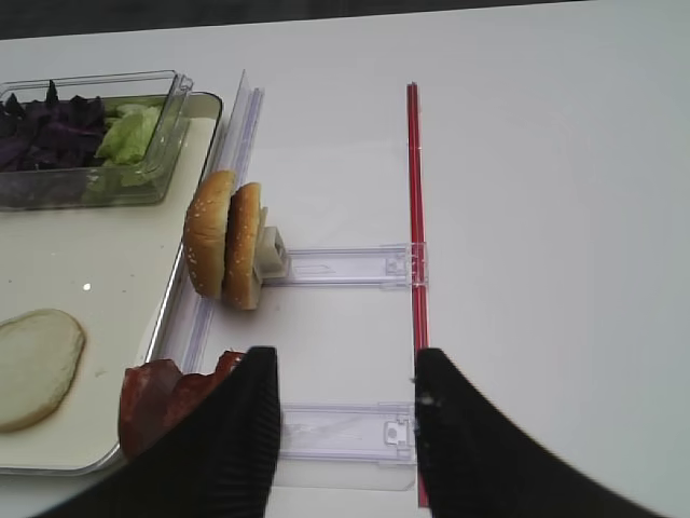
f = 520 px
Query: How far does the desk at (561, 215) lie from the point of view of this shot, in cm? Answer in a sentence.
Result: Looking through the camera, the desk at (561, 215) is about 42.2 centimetres away.
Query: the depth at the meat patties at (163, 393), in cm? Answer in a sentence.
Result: The range from the camera to the meat patties at (163, 393) is 30.7 centimetres.
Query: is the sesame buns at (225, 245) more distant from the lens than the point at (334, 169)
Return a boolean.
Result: false
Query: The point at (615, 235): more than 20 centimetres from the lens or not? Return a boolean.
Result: true
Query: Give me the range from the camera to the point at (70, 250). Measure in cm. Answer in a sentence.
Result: The point at (70, 250) is at a depth of 44.1 centimetres.
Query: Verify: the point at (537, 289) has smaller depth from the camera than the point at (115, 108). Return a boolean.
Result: true
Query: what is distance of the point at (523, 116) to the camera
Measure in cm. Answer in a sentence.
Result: The point at (523, 116) is at a depth of 49.8 centimetres.
